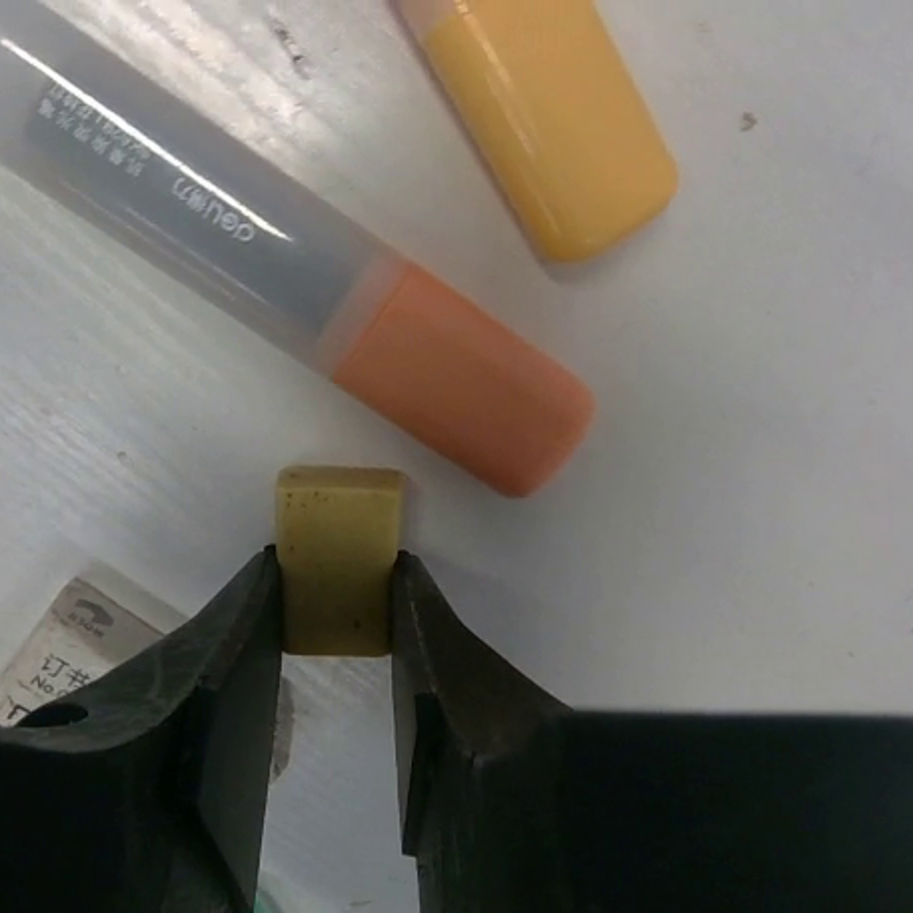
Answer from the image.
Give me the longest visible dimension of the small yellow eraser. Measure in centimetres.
3.4 centimeters
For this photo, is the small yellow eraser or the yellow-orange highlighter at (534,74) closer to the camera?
the yellow-orange highlighter
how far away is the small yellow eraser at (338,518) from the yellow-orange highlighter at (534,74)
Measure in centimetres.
7.5 centimeters
